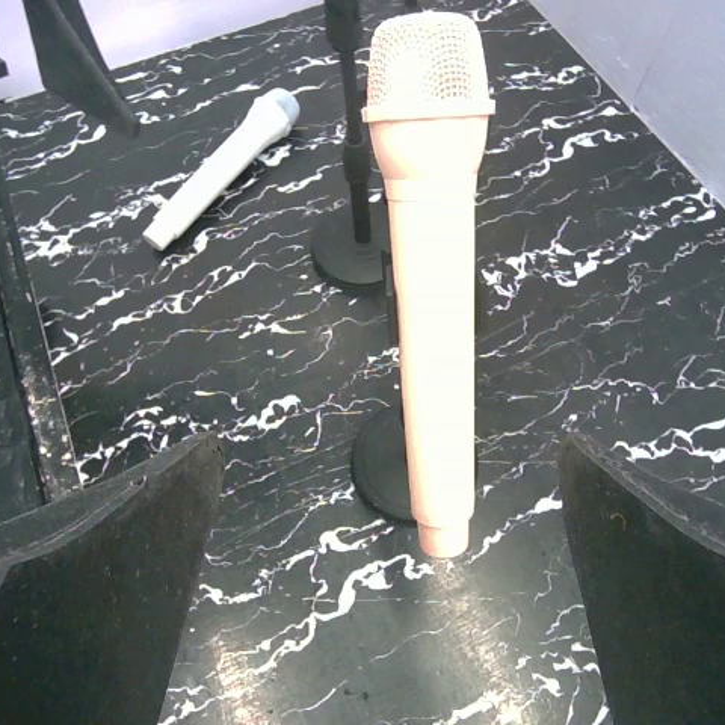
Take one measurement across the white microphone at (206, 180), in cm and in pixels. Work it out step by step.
Actual size ≈ 23.3 cm
Endpoints: (147, 240), (292, 95)
Apparent size = √((292 - 147)² + (240 - 95)²) = 205 px
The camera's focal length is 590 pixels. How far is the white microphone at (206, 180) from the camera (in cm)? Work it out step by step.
Depth = focal length · actual size / apparent size = 590 · 23.3 / 205 = 67.1 cm
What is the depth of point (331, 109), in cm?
71.4
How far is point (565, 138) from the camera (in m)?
0.689
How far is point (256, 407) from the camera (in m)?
0.546
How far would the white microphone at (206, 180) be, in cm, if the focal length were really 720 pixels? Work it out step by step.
Depth = focal length · actual size / apparent size = 720 · 23.3 / 205 = 81.8 cm
